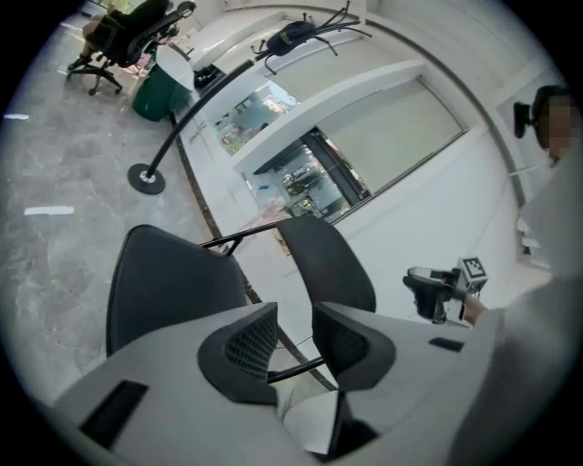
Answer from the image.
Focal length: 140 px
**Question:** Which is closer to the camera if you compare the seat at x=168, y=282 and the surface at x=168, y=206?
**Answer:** seat at x=168, y=282

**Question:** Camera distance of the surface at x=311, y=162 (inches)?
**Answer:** 44.8

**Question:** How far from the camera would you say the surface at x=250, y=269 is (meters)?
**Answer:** 0.937

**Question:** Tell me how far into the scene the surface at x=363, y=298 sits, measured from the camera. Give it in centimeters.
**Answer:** 33.0

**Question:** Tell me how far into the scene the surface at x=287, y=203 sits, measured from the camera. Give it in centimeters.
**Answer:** 121.6

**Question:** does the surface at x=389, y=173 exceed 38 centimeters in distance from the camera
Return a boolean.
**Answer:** True

